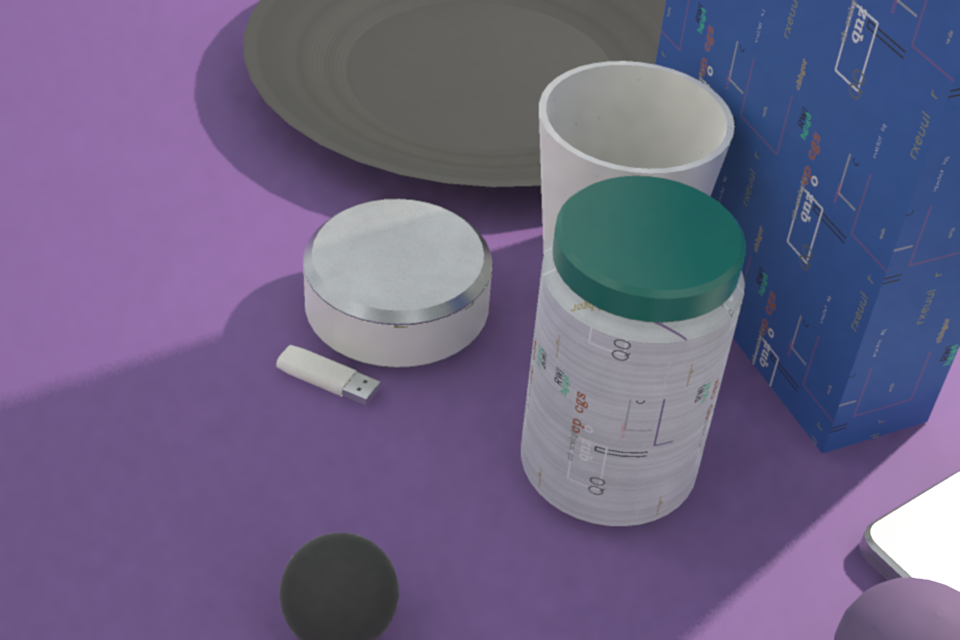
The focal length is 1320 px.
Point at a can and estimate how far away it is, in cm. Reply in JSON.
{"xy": [397, 283], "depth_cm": 57.9}
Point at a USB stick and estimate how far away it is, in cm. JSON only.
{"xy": [328, 374], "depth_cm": 57.4}
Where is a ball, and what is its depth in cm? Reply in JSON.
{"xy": [339, 589], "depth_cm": 45.5}
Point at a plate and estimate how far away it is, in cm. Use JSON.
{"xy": [435, 75], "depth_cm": 75.7}
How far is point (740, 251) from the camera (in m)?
0.463
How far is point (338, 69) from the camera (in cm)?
75.4
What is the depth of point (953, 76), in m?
0.438
